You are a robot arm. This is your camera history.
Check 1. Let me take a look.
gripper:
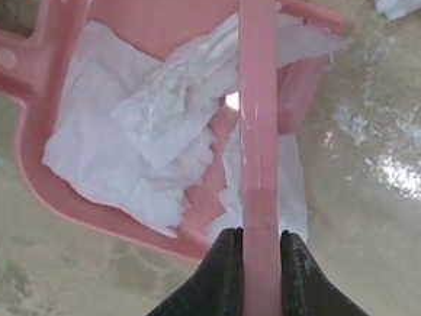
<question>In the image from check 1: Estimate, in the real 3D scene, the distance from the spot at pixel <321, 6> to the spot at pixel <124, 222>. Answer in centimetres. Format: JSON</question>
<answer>{"answer_cm": 14.7}</answer>
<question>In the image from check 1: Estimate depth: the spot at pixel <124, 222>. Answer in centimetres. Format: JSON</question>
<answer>{"answer_cm": 30.3}</answer>
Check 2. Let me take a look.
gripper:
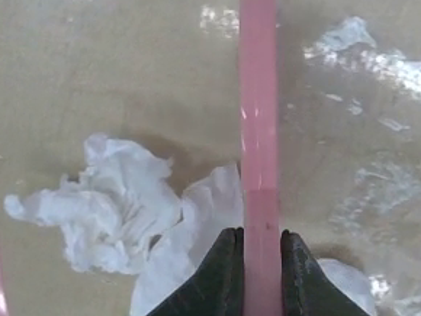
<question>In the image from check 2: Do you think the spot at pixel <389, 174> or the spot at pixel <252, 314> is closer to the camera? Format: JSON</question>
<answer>{"answer": "spot at pixel <252, 314>"}</answer>
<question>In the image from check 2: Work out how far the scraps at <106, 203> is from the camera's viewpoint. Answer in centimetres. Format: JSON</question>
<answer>{"answer_cm": 27.7}</answer>
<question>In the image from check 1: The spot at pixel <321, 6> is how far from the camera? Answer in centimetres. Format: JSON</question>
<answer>{"answer_cm": 25.6}</answer>
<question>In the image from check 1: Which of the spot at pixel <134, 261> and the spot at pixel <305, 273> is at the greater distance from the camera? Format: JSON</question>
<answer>{"answer": "spot at pixel <134, 261>"}</answer>
